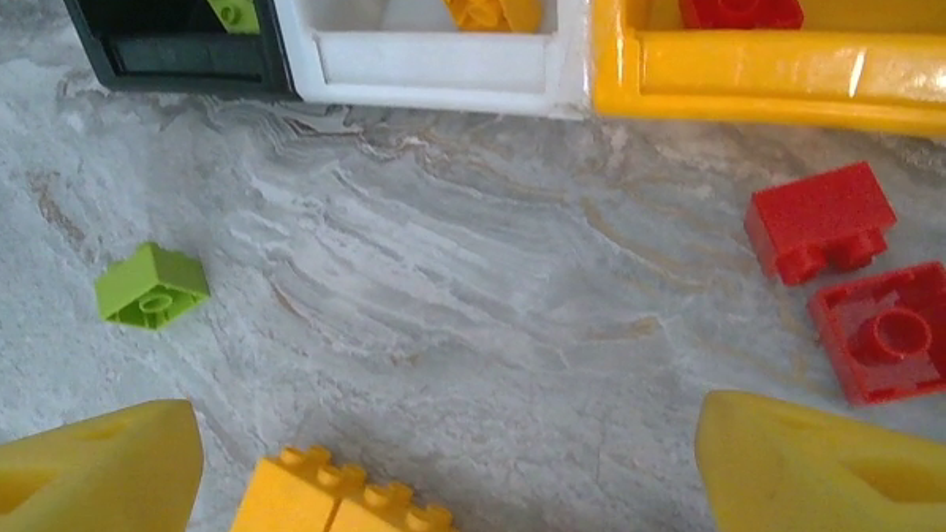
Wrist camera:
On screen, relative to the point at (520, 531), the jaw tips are higher.
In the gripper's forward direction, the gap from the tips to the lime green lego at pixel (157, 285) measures 5.9 in.
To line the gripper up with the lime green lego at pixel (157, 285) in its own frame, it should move 4.7 in left and 2.9 in down.
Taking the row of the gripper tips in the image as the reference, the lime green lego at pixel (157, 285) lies above it.
